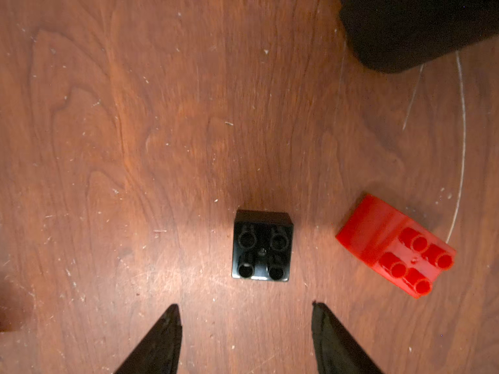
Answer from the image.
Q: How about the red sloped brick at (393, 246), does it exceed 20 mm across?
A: Yes
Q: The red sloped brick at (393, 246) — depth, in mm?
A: Approximately 119 mm.
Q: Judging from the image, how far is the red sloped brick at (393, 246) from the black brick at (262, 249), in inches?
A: Around 2.8 in.
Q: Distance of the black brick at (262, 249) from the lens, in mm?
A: It's roughly 119 mm from the lens.
